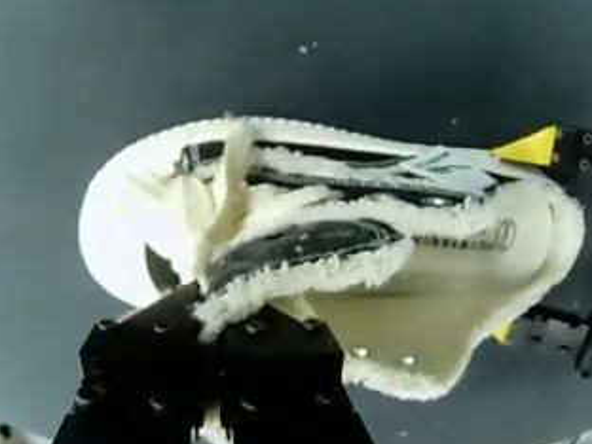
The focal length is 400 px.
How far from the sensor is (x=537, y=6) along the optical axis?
7.58 inches

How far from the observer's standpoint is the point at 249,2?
0.610 feet

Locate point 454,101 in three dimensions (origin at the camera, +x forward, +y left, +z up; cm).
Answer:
(20.5, -9.1, 6.2)

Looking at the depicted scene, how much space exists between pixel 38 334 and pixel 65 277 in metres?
0.06

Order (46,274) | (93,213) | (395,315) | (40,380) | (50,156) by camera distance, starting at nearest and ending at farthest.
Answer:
(93,213)
(395,315)
(50,156)
(46,274)
(40,380)

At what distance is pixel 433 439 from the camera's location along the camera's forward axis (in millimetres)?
272

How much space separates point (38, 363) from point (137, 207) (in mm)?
198

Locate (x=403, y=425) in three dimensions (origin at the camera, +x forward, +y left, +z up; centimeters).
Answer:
(26.5, -8.5, -15.3)

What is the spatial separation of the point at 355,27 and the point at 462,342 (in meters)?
0.16

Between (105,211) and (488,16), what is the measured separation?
0.756 feet

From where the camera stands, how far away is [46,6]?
17.7 centimetres

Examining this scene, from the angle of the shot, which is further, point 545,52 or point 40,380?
point 40,380

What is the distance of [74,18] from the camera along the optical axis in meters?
0.18

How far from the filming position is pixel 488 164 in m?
0.18

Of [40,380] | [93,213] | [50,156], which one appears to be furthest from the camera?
[40,380]

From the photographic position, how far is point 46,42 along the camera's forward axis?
7.23 inches

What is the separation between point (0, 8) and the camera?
174mm

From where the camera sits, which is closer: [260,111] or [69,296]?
[260,111]

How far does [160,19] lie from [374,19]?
0.12 metres

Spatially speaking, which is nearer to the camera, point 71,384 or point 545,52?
point 545,52

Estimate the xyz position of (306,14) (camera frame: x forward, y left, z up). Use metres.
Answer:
(0.189, -0.009, 0.107)

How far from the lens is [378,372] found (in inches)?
5.56

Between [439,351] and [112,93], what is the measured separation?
0.21 metres
